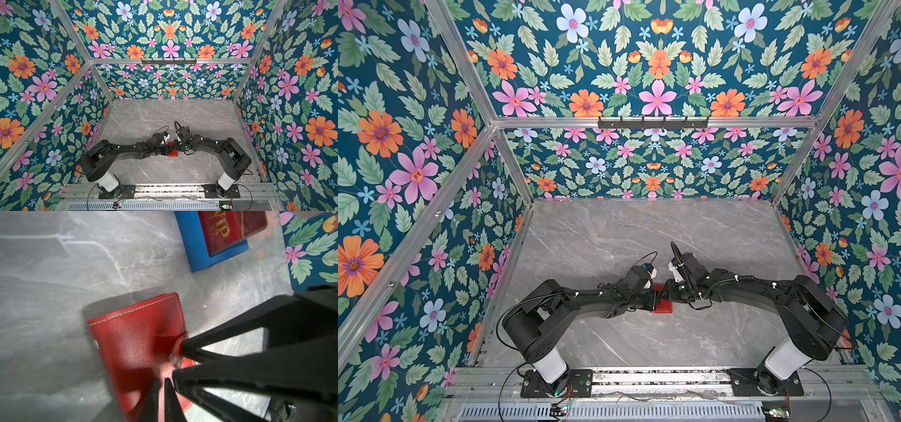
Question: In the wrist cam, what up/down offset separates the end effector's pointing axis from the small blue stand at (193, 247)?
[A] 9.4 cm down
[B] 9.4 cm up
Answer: B

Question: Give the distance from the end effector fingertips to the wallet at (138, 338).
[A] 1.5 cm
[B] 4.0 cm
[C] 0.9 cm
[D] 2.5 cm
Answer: B

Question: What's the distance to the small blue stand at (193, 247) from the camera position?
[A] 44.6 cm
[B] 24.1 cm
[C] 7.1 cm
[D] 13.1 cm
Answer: D

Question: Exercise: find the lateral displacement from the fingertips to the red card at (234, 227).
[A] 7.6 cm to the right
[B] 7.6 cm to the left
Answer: A

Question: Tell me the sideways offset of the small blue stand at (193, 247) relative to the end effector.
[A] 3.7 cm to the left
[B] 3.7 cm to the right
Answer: B

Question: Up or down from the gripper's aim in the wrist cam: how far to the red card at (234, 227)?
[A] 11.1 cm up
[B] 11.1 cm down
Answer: A

